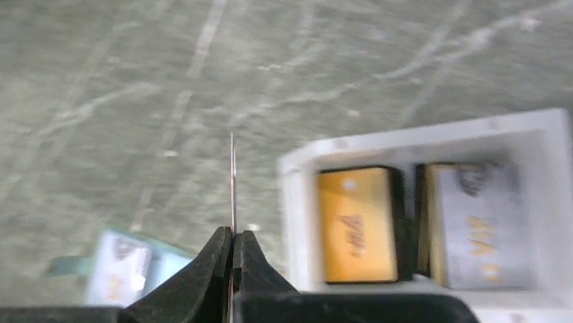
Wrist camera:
1. gripper aperture needed for the orange-gold card seen at [359, 251]?
a) 11.6 cm b) 5.4 cm c) 2.6 cm d) 24.6 cm
b)
2. distance camera the white-grey VIP card seen at [483, 212]
a) 13.7 cm b) 6.7 cm c) 28.2 cm
c)
3. The white-grey VIP card seen at [483, 212]: how long?
a) 18.8 cm b) 8.7 cm
b)
